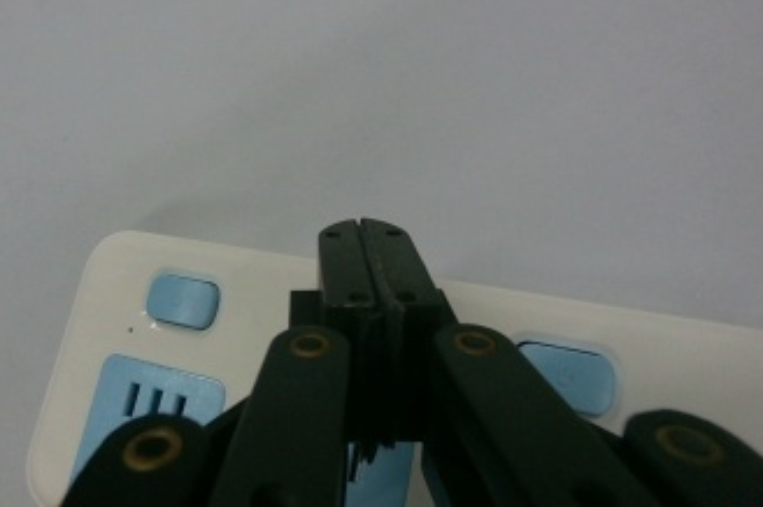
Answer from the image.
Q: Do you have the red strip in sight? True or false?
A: false
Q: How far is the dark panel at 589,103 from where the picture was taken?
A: not found
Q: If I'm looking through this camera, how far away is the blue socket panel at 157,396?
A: 11.9 centimeters
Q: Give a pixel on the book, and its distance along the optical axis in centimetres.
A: not in frame
